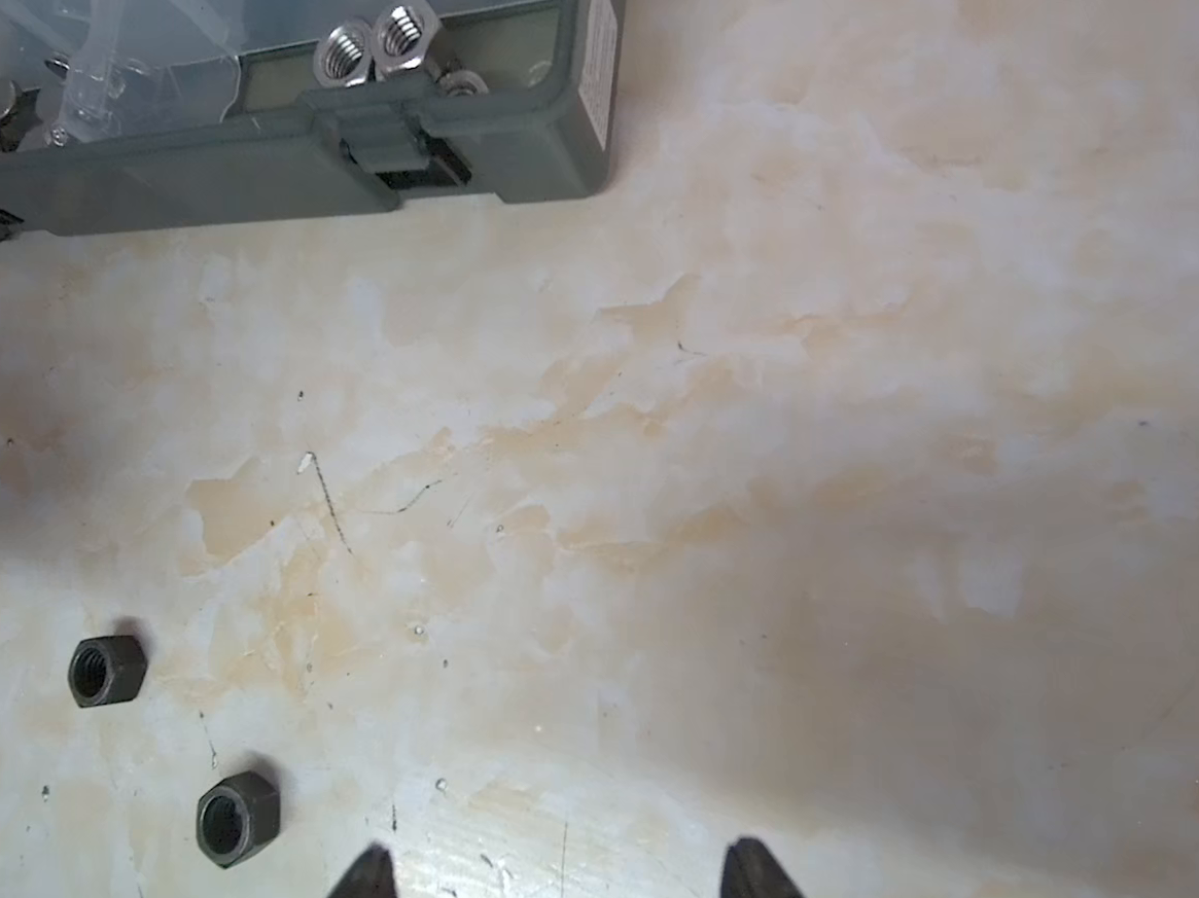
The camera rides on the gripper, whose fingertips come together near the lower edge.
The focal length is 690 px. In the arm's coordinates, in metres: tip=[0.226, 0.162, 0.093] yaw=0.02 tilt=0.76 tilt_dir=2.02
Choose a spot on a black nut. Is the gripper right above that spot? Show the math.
Black nut: at (108, 659)
Going straight down, the gripper lands at: (675, 774)
Error right in the picture ≈ -0.179 m
Error up in the picture ≈ 0.026 m
Picture right, in the arm's axes = (cos(yaw), sin(yaw)) = (cos(0.02), sin(0.02)) = (1.000, 0.020)
Picture up, in the arm's axes = (-sin(yaw), cos(yaw)) = (-0.020, 1.000)
Move = error right * picture right + error up * picture up = -0.179 * (1.000, 0.020) + 0.026 * (-0.020, 1.000) = (-0.180, 0.022) m
New position = tip + move = (0.226, 0.162) + (-0.180, 0.022) = (0.046, 0.184) m
Length of the move = sqrt((-0.180)^2 + 0.022^2) = 0.181 m
Lined up (within 0.02 m)? 0.181 >= 0.02, so no
